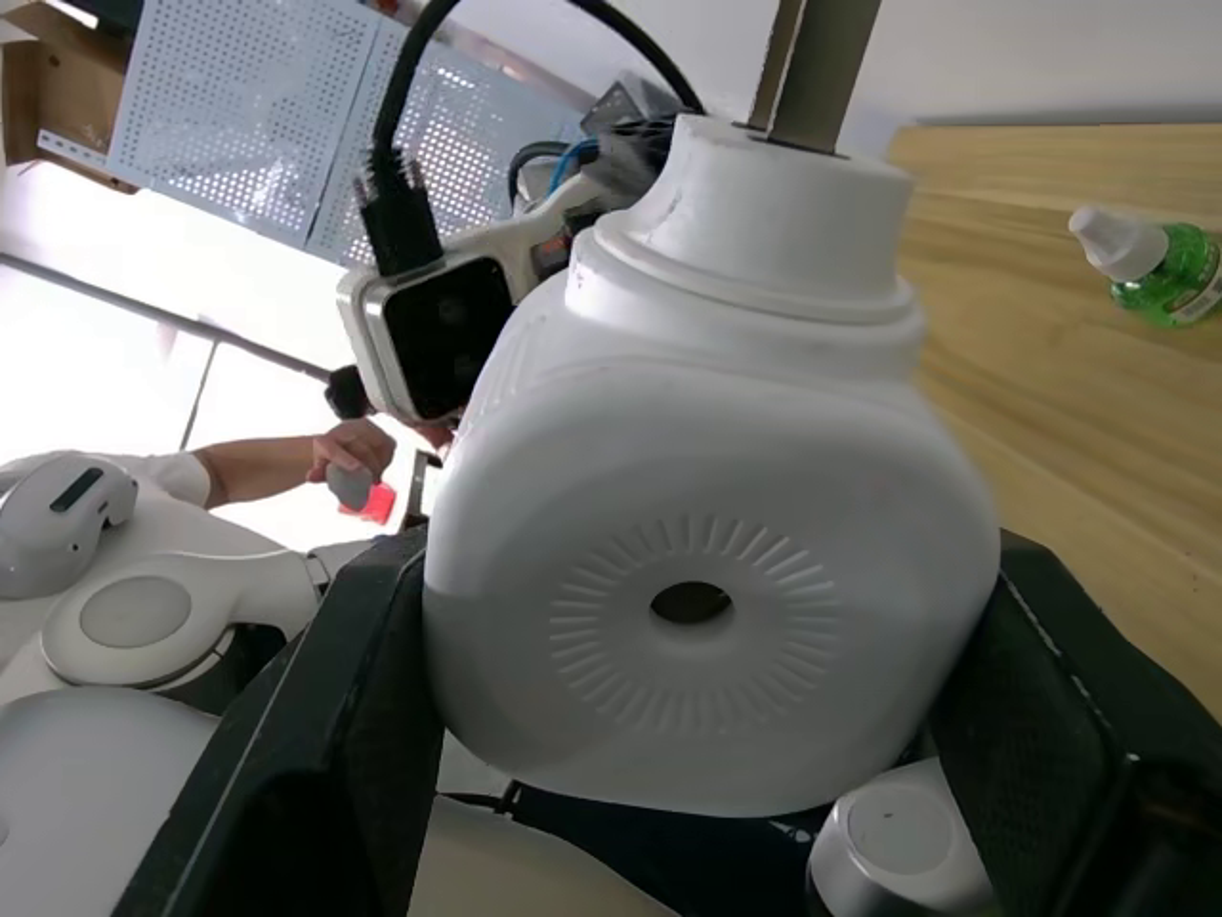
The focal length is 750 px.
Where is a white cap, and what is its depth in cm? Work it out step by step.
Location: (1127, 247)
Opposite edges: (1079, 237), (1163, 258)
Size in pixels = √((1163 - 1079)² + (258 - 237)²) = 87 px
True size ≈ 3.7 cm
Depth = focal length × true size / size in pixels = 750 × 3.7 / 87 = 31.9 cm
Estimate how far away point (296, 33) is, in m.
1.13
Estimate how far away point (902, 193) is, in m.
0.07
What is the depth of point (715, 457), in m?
0.06
